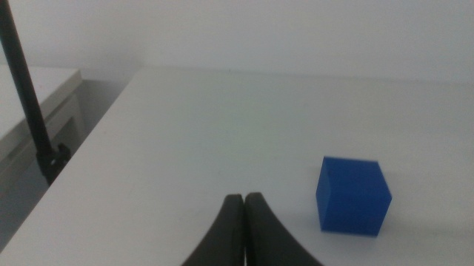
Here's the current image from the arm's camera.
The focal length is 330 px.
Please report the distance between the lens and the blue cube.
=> Around 28.1 cm.
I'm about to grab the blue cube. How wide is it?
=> Somewhere near 6.7 cm.
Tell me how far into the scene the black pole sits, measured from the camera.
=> It's about 39.5 cm away.
